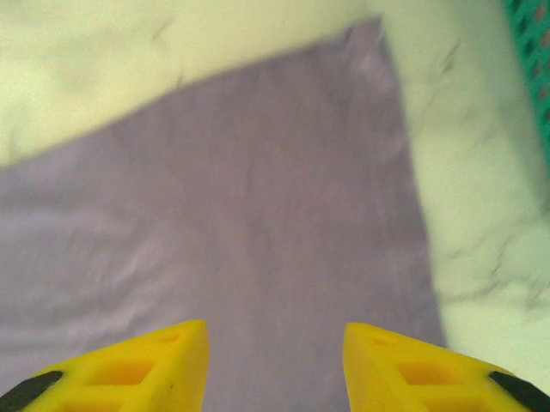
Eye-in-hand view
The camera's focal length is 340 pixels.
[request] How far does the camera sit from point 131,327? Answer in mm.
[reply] 194 millimeters
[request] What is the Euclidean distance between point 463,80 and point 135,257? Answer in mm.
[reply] 201 millimeters
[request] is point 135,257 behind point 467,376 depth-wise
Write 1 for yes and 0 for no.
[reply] 1
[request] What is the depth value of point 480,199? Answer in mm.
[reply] 180 millimeters
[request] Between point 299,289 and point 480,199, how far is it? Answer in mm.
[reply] 109 millimeters
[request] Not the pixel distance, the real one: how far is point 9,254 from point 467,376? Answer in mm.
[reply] 229 millimeters
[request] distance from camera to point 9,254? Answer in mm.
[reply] 193 millimeters
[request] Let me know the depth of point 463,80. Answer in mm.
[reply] 174 millimeters
